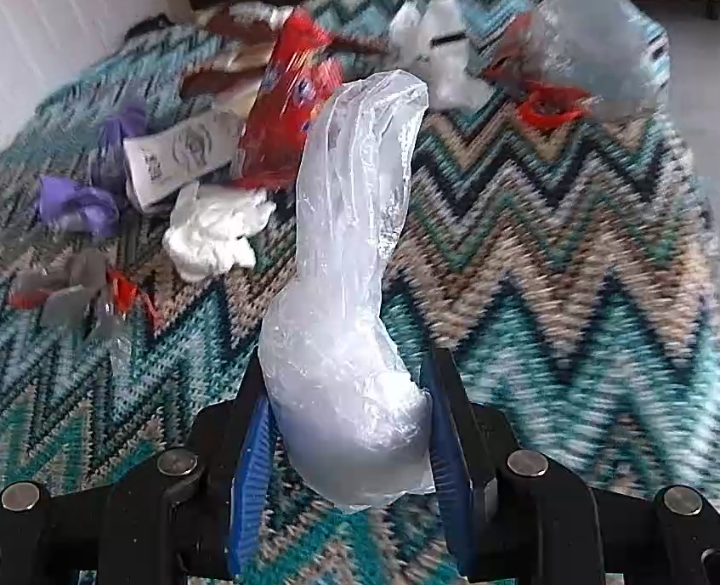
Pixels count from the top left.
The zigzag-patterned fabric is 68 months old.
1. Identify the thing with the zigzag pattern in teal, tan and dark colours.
It is a woven or knitted fabric cover.
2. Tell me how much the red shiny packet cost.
I can't tell its price from the photo.
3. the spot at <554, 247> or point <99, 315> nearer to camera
the spot at <554, 247>
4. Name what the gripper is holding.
A crumpled clear plastic bag
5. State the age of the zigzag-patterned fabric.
68 months
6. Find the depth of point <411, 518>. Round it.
16 centimeters
